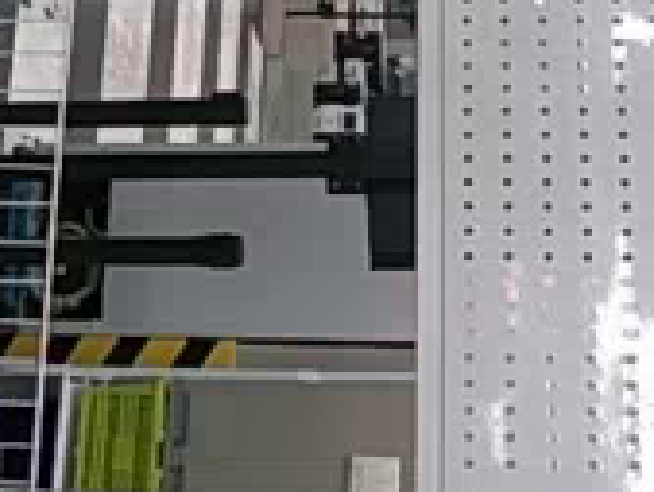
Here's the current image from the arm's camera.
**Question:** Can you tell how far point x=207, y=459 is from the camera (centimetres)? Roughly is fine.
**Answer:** 215 centimetres

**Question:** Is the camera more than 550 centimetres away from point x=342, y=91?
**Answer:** Yes

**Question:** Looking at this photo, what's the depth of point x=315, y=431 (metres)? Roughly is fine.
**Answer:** 2.13 metres

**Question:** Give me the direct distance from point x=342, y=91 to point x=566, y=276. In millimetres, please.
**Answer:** 8536 millimetres

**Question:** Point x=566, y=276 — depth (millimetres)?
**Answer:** 529 millimetres

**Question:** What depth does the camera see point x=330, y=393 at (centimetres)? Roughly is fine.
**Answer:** 215 centimetres

